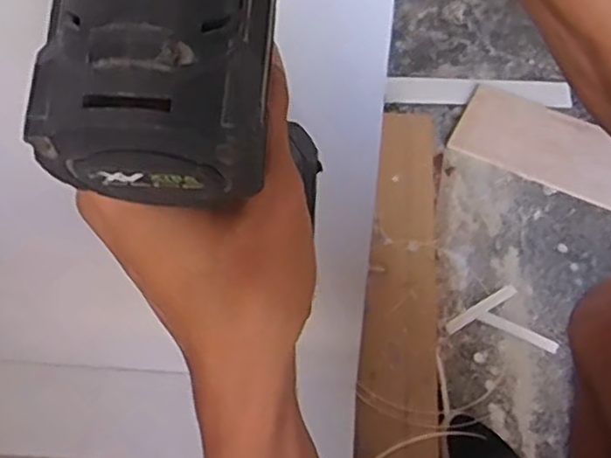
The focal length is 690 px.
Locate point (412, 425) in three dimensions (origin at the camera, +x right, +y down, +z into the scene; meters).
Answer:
(0.134, 0.247, 0.861)

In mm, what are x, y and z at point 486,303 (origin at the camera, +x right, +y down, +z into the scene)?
(271, 112, 1022)

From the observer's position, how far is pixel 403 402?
2.892 feet

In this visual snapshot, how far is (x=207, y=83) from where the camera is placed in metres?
0.18

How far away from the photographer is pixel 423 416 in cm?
86.9

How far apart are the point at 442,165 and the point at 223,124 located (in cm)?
103.4

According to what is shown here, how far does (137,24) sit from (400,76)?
115.4cm

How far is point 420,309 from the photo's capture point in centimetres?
96.8

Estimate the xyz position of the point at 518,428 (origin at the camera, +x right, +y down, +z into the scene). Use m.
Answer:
(0.290, 0.272, 0.928)

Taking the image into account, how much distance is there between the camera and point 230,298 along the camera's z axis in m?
0.23

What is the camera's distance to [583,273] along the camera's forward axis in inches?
41.18

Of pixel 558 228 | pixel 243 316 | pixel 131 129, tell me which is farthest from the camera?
pixel 558 228

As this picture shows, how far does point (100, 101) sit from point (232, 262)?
80 millimetres

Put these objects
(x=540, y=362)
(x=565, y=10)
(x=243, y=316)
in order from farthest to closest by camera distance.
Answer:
(x=540, y=362) > (x=565, y=10) > (x=243, y=316)

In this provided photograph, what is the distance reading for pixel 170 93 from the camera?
6.80 inches

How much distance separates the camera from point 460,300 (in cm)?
101.2

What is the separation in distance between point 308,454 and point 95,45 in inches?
7.56

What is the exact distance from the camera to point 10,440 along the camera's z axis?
788 mm

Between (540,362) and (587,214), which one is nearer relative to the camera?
(540,362)

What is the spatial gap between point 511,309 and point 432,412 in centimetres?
23.5

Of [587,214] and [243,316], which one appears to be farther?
[587,214]

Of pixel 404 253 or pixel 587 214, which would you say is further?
pixel 587 214

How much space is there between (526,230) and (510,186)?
9.3cm
